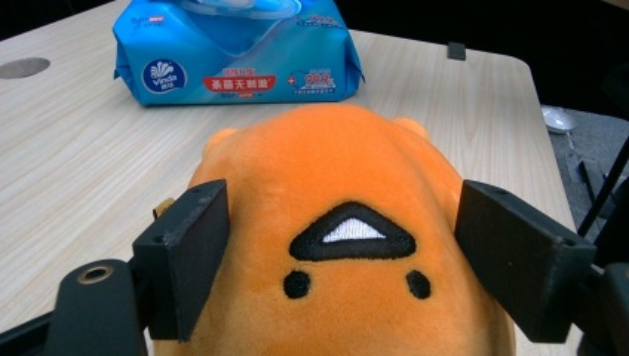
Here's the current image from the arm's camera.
The camera sees the plush toy located at column 334, row 178 at a depth of 8.5 centimeters.
In this image, the depth of the point at column 445, row 321 is roughly 7.1 centimeters.
Along the camera's viewing axis, the point at column 119, row 27 is 25.0 centimeters out.
Out of the point at column 46, row 58 and the point at column 300, row 58, the one further from the camera is the point at column 46, row 58.
As far as I can tell, the point at column 60, row 166 is 23.3 centimeters from the camera.
Measured point to point, the plush toy located at column 334, row 178 and the point at column 60, row 166 are 24.2 centimeters apart.
Between the point at column 73, row 315 and the point at column 445, row 61, the one that lies farther from the camera is the point at column 445, row 61.
distance from the point at column 46, row 58 to the point at column 119, row 27 is roughly 17.8 centimeters
